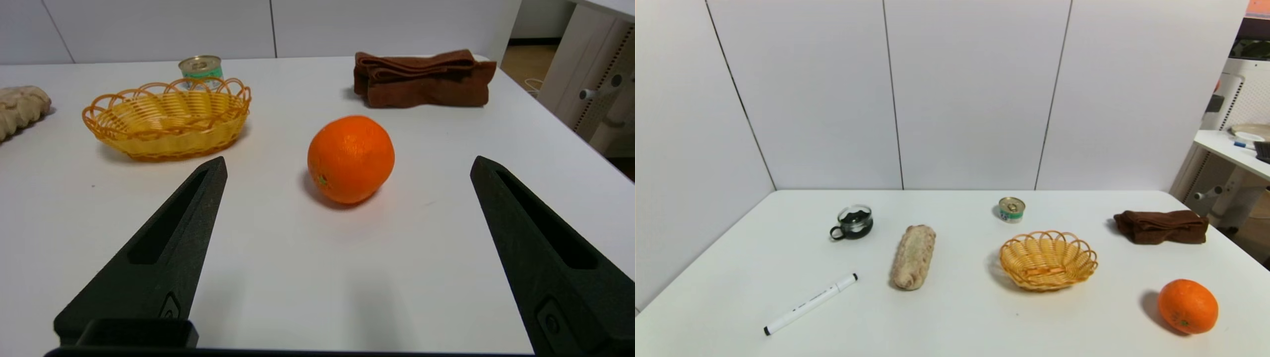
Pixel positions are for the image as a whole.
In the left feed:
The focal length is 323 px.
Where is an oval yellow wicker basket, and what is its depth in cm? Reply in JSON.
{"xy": [167, 143], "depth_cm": 34.1}
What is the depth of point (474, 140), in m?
0.379
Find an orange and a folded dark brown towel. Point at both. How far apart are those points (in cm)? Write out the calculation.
Orange: pixel (351, 158), depth ≈ 25.5 cm
Folded dark brown towel: pixel (423, 78), depth ≈ 42.3 cm
Offset in the image plane ≈ 16.2 cm
Depth offset = 42.3 − 25.5 = 16.8 cm
Straight-line distance = √(offset in the image plane² + depth offset²) = √(16.2² + 16.8²) = 23.3 cm
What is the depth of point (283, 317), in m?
0.216
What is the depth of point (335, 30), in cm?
59.4
